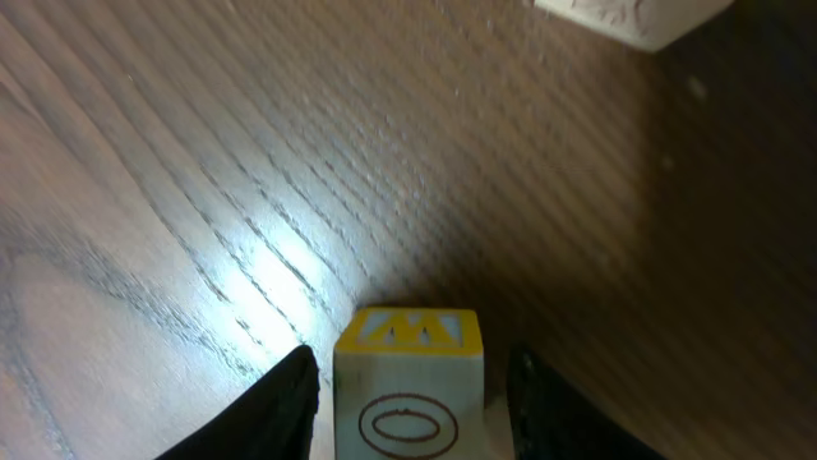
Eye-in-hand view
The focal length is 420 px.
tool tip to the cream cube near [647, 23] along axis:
3.5 centimeters
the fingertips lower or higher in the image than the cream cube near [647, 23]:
Lower
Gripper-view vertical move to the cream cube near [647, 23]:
Up
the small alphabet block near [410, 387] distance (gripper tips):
1.6 centimeters
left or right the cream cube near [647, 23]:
Right
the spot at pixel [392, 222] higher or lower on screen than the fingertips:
Higher
